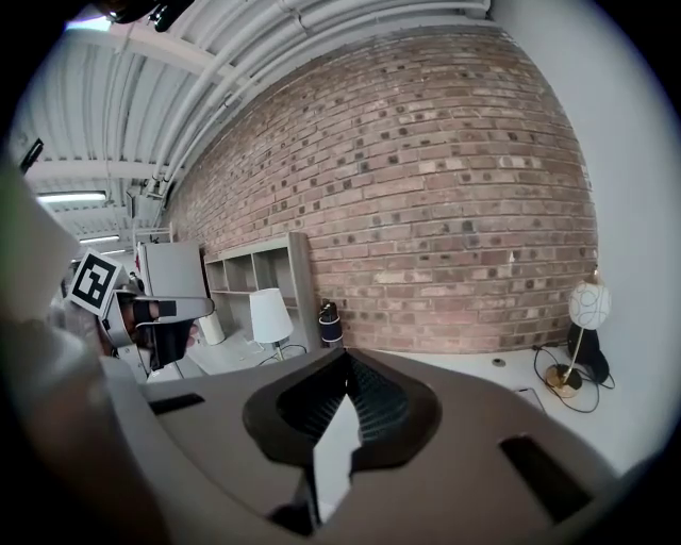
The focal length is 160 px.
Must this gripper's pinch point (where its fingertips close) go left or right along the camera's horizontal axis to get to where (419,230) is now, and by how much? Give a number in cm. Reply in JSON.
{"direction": "right", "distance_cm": 29.0}

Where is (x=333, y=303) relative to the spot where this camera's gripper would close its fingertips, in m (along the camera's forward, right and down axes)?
(0.576, -0.034, 0.080)

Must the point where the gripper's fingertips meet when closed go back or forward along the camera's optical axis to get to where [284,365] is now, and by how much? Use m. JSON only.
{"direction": "back", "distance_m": 0.027}

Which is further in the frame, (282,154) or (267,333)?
(282,154)

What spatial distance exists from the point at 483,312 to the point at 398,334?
0.358 meters

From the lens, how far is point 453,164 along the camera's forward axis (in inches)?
17.83

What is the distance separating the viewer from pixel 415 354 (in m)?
0.621

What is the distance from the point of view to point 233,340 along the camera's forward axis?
3.015 ft

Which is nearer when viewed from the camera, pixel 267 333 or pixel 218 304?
pixel 267 333

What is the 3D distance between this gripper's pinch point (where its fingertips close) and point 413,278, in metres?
0.559

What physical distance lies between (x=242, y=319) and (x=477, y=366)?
142.9 centimetres

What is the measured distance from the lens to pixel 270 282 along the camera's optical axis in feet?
2.744

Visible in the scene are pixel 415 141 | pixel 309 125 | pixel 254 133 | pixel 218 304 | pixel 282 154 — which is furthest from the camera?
pixel 218 304

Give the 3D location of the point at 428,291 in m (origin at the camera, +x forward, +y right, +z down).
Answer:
(0.575, 0.327, 0.070)

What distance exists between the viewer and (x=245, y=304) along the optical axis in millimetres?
1028

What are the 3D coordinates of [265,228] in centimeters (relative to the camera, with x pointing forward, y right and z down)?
(87.1, -45.3, -26.1)

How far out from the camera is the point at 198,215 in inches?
50.64

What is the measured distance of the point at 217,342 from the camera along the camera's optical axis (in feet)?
2.832

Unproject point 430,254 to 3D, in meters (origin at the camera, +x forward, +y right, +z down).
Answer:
(0.551, 0.322, -0.066)

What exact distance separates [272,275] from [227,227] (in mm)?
645

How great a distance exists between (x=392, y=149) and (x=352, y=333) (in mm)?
823

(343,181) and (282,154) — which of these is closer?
(343,181)

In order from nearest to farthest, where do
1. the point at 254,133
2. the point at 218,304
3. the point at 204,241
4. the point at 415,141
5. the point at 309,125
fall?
the point at 415,141, the point at 309,125, the point at 254,133, the point at 218,304, the point at 204,241

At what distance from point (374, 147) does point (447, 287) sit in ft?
2.066

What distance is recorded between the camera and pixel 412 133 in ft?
1.595

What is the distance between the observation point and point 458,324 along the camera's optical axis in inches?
21.33

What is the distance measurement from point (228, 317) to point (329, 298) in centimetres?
94.2
